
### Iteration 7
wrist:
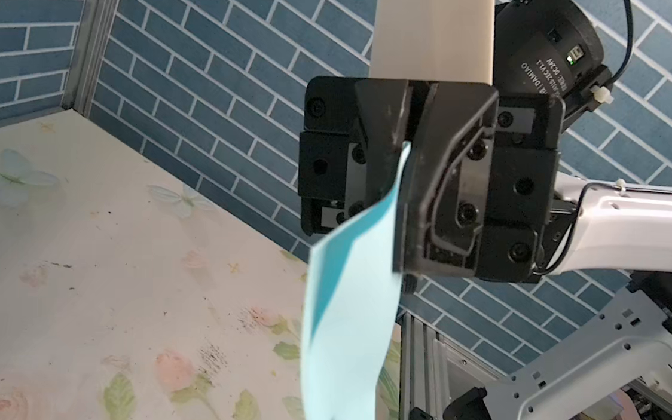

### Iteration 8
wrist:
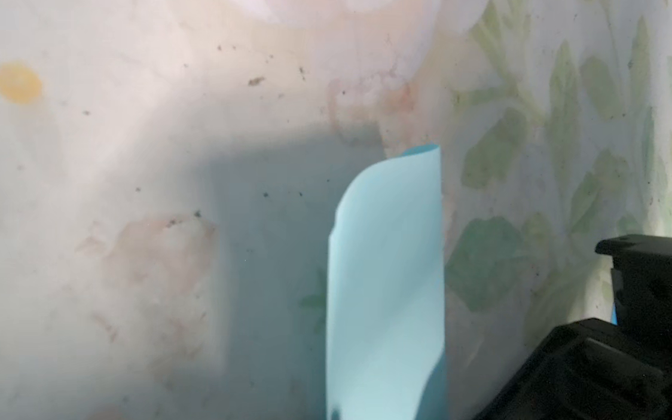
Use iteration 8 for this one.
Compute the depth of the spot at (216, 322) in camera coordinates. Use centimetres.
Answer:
Approximately 8.2 centimetres.
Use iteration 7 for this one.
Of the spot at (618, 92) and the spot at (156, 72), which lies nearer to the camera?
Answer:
The spot at (618, 92).
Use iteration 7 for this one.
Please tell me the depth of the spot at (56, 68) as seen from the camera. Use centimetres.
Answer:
Approximately 64.4 centimetres.
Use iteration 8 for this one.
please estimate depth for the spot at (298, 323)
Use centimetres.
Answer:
Approximately 9.3 centimetres.
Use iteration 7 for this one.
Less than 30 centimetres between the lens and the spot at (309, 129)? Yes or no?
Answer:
Yes.
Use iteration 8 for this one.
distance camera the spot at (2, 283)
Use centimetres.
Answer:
Approximately 6.2 centimetres.
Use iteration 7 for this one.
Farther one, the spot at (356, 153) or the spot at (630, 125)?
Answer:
The spot at (630, 125).
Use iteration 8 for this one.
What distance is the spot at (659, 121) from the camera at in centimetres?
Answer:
Approximately 25.1 centimetres.
